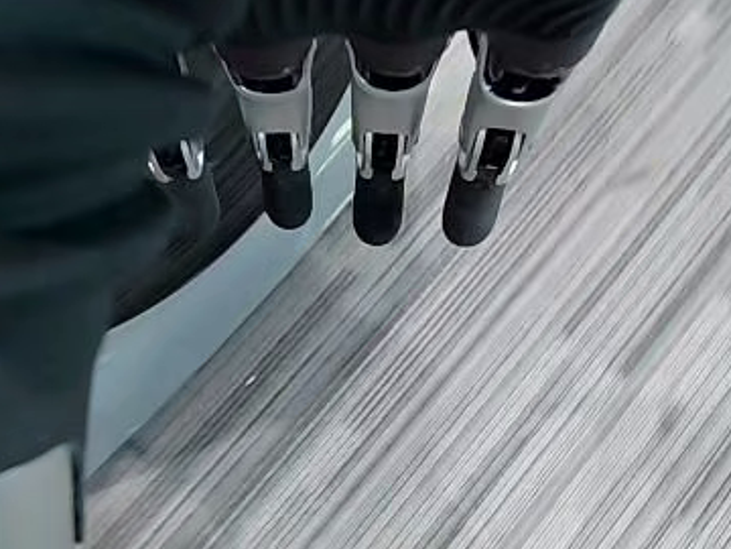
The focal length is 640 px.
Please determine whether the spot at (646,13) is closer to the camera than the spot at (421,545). nope
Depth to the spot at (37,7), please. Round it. roughly 4 centimetres
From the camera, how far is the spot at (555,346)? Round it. roughly 64 centimetres
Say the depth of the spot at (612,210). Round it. roughly 70 centimetres
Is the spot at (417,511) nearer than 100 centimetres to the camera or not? yep
